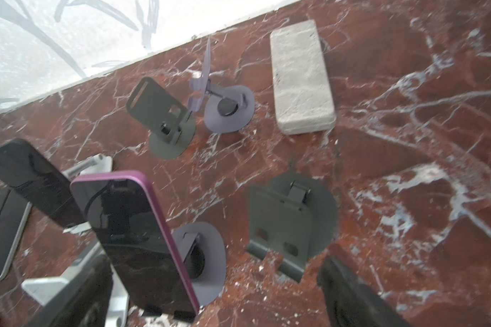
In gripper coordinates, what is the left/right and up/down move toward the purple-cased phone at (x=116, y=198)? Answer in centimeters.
Left 7.3 cm, then down 3.4 cm.
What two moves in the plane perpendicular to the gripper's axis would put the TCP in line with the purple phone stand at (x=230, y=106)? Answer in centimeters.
Right 2.2 cm, then down 4.8 cm.
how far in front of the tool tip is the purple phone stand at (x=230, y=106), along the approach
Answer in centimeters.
28.1 cm.
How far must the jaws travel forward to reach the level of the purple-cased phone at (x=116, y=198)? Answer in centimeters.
7.3 cm.
